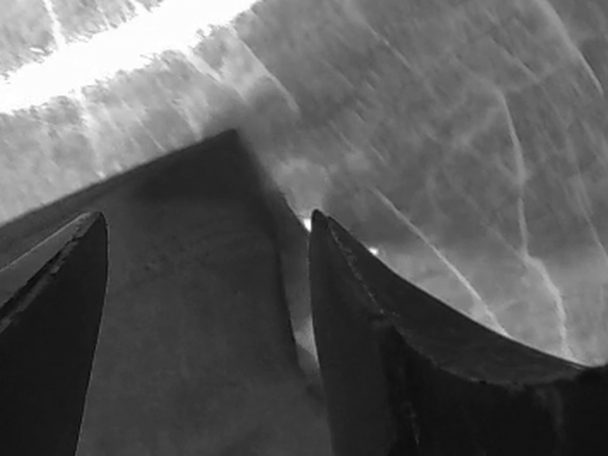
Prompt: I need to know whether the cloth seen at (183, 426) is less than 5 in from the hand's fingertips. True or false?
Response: true

